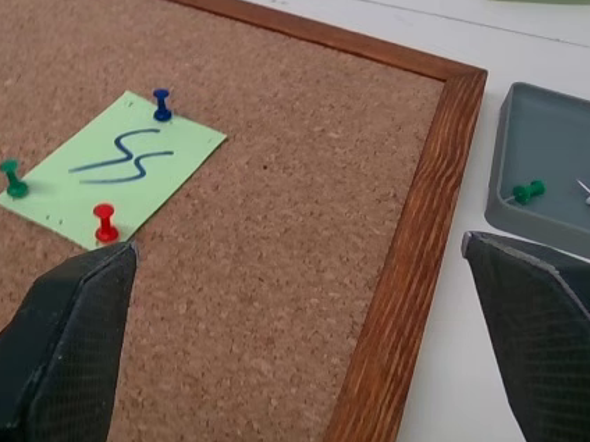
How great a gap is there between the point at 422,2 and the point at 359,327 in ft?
0.805

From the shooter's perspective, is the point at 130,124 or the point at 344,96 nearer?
the point at 130,124

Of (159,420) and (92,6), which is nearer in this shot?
(159,420)

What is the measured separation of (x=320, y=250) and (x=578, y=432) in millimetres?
123

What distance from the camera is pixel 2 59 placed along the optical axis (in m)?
0.239

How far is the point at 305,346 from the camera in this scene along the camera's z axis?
6.63 inches

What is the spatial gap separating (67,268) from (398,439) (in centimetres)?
11.5

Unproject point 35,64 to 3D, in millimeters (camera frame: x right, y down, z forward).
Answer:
(-120, -72, 239)

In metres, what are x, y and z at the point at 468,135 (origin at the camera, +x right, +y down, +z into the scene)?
(0.074, -0.037, 0.240)

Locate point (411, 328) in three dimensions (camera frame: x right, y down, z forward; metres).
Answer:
(0.036, 0.033, 0.175)

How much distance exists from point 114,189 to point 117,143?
2.5 centimetres

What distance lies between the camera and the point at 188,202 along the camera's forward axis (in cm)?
19.9

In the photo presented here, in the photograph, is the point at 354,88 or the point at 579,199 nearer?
the point at 579,199

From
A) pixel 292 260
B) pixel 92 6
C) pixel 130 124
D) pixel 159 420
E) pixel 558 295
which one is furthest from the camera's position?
pixel 92 6

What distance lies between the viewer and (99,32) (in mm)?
262

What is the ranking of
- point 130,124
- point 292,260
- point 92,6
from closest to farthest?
1. point 292,260
2. point 130,124
3. point 92,6

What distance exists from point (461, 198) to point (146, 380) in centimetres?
14.1

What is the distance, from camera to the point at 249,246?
0.190 meters

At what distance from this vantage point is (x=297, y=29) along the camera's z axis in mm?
281

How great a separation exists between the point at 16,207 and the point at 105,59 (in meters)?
0.095

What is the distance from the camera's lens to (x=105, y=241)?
7.15 inches

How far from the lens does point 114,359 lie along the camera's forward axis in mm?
89

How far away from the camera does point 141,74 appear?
24.4cm
